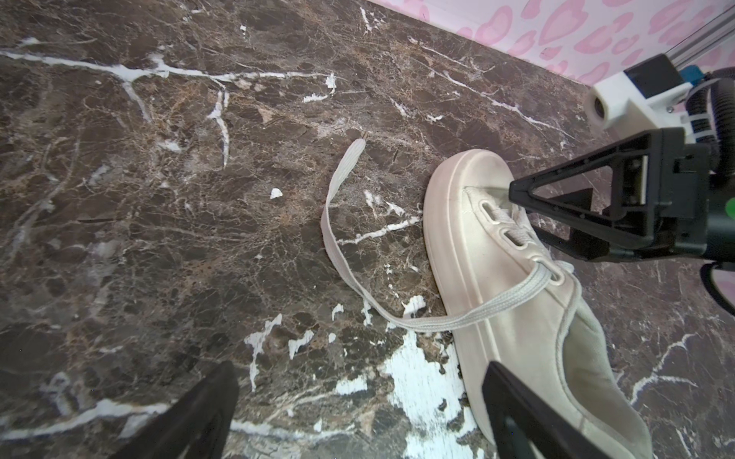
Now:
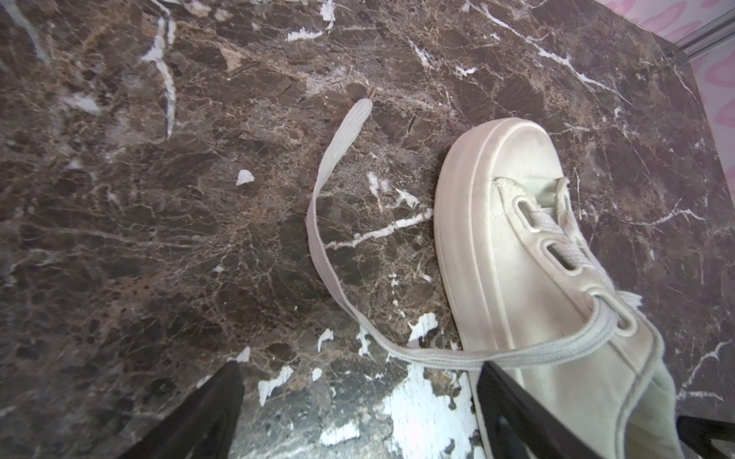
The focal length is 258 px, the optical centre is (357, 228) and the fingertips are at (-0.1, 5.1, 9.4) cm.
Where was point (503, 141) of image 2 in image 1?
[469, 163]
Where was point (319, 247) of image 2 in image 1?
[332, 241]
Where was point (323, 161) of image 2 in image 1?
[331, 182]
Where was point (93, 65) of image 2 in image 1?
[177, 122]
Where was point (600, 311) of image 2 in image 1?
[538, 269]
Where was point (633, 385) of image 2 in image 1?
[563, 316]
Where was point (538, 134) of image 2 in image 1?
[496, 160]
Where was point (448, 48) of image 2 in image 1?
[420, 102]
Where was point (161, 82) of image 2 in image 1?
[220, 131]
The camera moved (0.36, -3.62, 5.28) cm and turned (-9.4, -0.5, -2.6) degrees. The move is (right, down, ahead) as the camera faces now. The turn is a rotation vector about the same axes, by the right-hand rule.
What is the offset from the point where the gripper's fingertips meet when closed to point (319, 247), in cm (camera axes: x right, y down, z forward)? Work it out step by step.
In image 1: (332, 241)
Lens distortion: small
Corrected for the turn = (332, 241) rotated by (9.4, 0.5, 2.6) degrees = (335, 197)
Shift in y = 197 − 247 = -50 px
Pixels from centre = 197 − 228 = -31 px
Depth = (focal length × move down − pixels from centre × move ahead) ÷ shift = (258 × (-3.62) − (-31) × 5.28) ÷ (-50) = (-933.96 − (-163.68)) ÷ (-50) = -770.28 ÷ (-50) = 15.4 cm
Right of the camera = (x − centre x) × depth ÷ focal length = (319 − 357) × 15.4 ÷ 258 = -2.3 cm
Down from the camera = (y − centre y) × depth ÷ focal length = (247 − 228) × 15.4 ÷ 258 = 1.1 cm
From the fingertips = (right, down, depth) − fingertips = (-2.3, 1.1, 15.4) − (-0.1, 5.1, 9.4) = (-2.2, -4.0, 6.0) cm
Between the fingers? no
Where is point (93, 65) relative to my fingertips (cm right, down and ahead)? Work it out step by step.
In image 1: (177, 122)
Lens distortion: small
Corrected for the turn = (177, 122) rotated by (9.4, 0.5, 2.6) degrees = (171, 60)
Shift in x = 171 − 93 = 78 px
Pixels from centre = 171 − 357 = -186 px
Depth = (focal length × move right − pixels from centre × move ahead) ÷ shift = (258 × 0.36 − (-186) × 5.28) ÷ 78 = (92.88 − (-982.08)) ÷ 78 = 1074.96 ÷ 78 = 13.8 cm
Right of the camera ≈ -14.2 cm
Down from the camera ≈ -8.3 cm
From the fingertips = (right, down, depth) − fingertips = (-14.2, -8.3, 13.8) − (-0.1, 5.1, 9.4) = (-14.1, -13.4, 4.4) cm
Between the fingers? no
